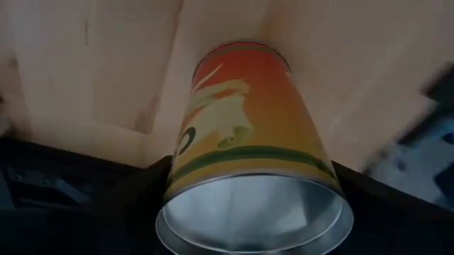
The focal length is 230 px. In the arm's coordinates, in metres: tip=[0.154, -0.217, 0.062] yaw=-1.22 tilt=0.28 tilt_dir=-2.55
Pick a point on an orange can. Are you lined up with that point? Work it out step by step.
Orange can: at (247, 134)
Where the gripper would land: (249, 169)
Gap right in the picture ~ -0.005 m
Gap up in the picture ~ 0.033 m
Picture right, in the arm's axes = (cos(yaw), sin(yaw)) = (cos(-1.22), sin(-1.22)) = (0.344, -0.939)
Picture up, in the arm's axes = (-sin(yaw), cos(yaw)) = (0.939, 0.344)
Move = gap right * picture right + gap up * picture up = -0.005 * (0.344, -0.939) + 0.033 * (0.939, 0.344) = (0.029, 0.016) m
Goal = tip + move = (0.154, -0.217) + (0.029, 0.016) = (0.183, -0.201) m
Length of the move = sqrt(0.029**2 + 0.016**2) = 0.033 m
Lined up (within 0.02 m)? 0.033 >= 0.02, so no
